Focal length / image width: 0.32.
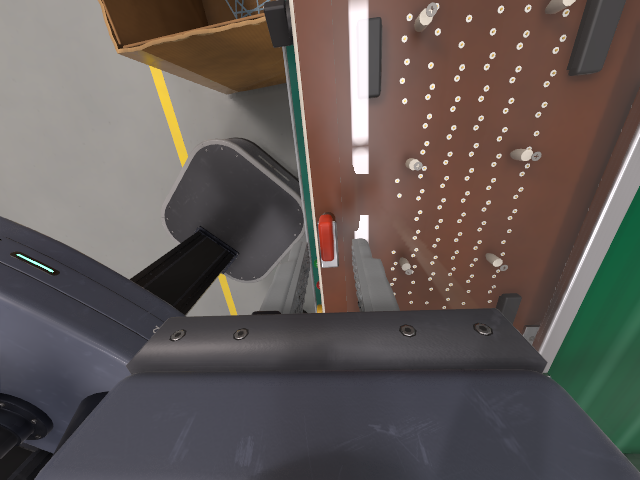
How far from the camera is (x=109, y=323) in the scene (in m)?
0.24

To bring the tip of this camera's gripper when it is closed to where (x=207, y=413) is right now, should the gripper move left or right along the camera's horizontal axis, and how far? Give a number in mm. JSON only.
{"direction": "left", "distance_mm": 32}

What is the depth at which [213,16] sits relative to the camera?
79.1 centimetres

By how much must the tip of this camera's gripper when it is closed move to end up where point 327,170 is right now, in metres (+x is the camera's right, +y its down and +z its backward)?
(-0.001, -0.068, -0.030)

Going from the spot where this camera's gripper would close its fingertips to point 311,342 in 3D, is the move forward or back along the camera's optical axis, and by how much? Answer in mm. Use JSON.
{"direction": "back", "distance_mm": 98}

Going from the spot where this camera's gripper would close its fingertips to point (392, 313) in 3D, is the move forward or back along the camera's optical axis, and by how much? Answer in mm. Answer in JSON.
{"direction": "back", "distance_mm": 91}

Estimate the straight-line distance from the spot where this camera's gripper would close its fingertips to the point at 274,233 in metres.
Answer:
0.72

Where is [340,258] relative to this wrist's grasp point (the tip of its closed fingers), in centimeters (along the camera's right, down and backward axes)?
(1.3, 1.0, -6.5)

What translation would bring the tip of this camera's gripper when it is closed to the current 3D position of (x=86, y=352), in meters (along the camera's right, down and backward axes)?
(-0.239, 0.103, -0.062)

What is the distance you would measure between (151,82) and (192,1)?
1.124ft

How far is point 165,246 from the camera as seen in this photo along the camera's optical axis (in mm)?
1208

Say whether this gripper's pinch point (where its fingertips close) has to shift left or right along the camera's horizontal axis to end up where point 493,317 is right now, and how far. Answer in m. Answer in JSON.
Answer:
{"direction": "right", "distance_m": 0.044}

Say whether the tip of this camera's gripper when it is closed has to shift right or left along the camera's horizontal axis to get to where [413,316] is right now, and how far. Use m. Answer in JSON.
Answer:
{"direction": "right", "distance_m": 0.022}

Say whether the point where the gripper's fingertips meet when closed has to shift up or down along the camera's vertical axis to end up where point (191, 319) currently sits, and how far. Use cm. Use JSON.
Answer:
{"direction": "down", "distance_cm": 1.9}

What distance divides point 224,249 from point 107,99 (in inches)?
31.20

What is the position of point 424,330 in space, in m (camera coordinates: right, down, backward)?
(0.030, 0.026, -0.066)

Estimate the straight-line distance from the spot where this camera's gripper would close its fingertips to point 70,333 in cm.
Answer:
26.3

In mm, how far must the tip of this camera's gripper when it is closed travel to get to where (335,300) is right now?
106

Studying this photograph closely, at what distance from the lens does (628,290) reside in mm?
328

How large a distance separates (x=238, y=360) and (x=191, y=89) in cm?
115.2
